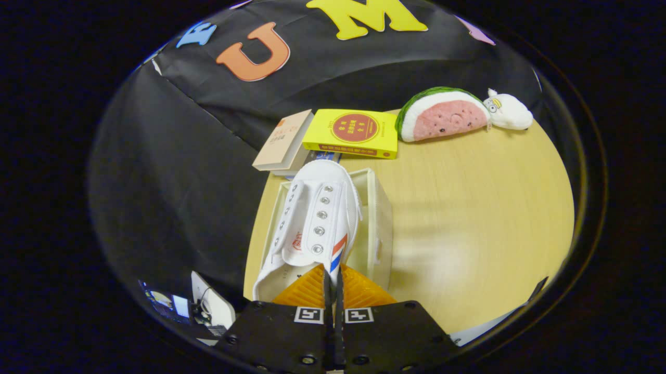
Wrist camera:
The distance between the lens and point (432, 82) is 16.6 inches.
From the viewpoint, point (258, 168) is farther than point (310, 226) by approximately 14.6 inches.
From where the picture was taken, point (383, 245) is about 9.3 inches away.
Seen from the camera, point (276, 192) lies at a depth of 21.8 inches.
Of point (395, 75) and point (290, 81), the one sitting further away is point (290, 81).
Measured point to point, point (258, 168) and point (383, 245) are 18.6 inches apart.
